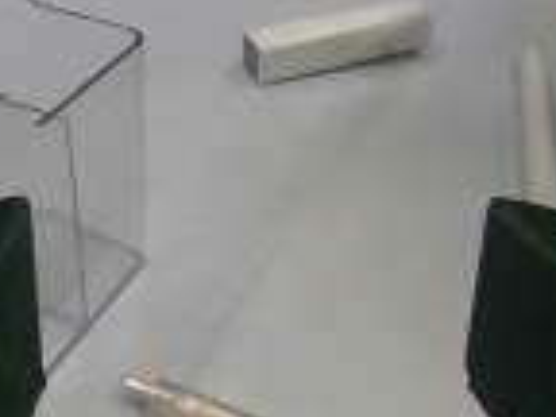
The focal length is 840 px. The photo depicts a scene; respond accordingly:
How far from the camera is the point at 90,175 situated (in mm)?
241

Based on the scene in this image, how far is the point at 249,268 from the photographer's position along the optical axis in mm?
302

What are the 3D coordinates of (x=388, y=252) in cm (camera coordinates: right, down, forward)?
(3.9, 1.7, 31.4)

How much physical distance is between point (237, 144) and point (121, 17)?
0.420 feet

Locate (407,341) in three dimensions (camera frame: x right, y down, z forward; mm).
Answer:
(42, 45, 280)

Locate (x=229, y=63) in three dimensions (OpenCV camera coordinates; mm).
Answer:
(-25, -69, 416)

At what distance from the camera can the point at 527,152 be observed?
35.9 cm

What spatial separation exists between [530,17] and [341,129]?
15.7 centimetres

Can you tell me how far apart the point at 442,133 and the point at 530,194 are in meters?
0.056

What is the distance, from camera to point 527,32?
0.457 meters

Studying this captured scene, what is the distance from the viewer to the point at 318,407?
255 mm

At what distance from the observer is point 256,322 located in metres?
0.282

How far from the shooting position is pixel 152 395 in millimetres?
245

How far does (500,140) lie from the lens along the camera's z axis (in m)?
0.377

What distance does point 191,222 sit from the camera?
0.321m
